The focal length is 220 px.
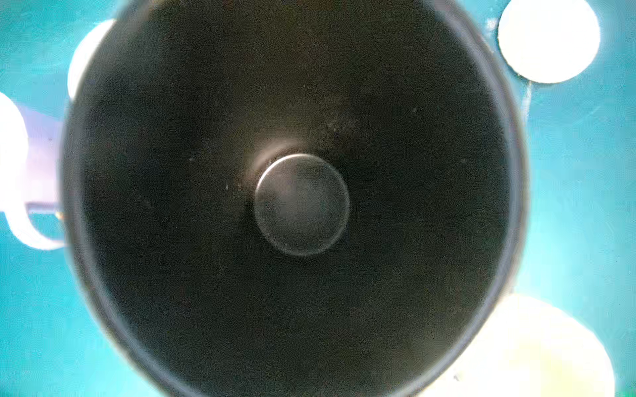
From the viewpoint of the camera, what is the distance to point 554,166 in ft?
0.822

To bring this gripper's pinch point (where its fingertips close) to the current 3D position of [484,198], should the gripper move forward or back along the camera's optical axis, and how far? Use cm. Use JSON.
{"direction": "back", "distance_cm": 4.3}

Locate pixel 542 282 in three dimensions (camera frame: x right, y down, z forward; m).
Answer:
(0.253, 0.067, 0.246)

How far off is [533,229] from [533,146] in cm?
8.8

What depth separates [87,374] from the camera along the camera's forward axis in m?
0.249

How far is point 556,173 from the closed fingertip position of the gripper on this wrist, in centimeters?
32.9

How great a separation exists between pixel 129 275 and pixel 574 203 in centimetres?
38.9

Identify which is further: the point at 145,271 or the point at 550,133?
the point at 550,133

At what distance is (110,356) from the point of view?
0.249 m

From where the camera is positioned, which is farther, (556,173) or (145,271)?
(556,173)

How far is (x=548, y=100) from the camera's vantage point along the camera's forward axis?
9.97 inches

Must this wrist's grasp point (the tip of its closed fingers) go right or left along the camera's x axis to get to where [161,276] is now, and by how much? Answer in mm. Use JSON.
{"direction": "left", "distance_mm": 38}

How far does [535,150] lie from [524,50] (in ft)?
0.343

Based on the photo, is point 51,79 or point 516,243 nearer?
point 516,243

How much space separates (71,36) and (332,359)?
42.5cm

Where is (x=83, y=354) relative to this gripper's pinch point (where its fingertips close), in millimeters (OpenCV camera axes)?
(-259, 93, 155)

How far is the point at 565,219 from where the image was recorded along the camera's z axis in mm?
248

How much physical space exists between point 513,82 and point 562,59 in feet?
0.190

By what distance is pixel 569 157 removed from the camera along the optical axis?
25.1 cm

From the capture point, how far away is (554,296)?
246 millimetres

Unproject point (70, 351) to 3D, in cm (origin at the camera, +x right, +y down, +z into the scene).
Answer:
(-27.5, 14.0, 25.0)

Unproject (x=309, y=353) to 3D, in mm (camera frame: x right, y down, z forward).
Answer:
(-1, 37, 65)

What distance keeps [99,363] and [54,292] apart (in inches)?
3.64

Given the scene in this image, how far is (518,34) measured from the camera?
0.251m

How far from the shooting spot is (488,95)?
0.156ft
